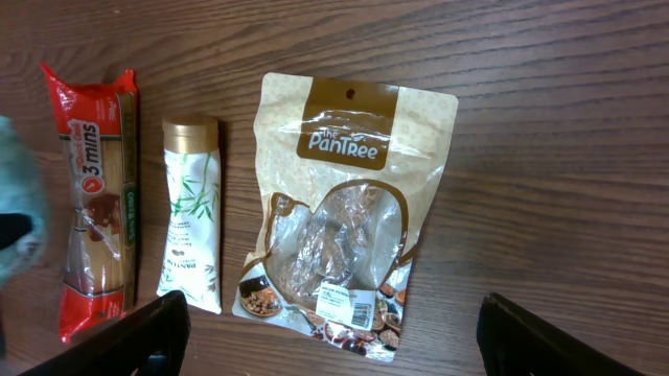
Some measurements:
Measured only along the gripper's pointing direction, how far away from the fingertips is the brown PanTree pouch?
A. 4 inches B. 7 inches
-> B.
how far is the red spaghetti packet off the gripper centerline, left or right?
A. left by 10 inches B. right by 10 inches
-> A.
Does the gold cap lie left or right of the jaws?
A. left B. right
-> A.
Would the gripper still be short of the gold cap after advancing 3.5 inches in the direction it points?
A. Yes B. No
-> A.
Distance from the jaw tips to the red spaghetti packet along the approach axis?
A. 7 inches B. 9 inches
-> B.
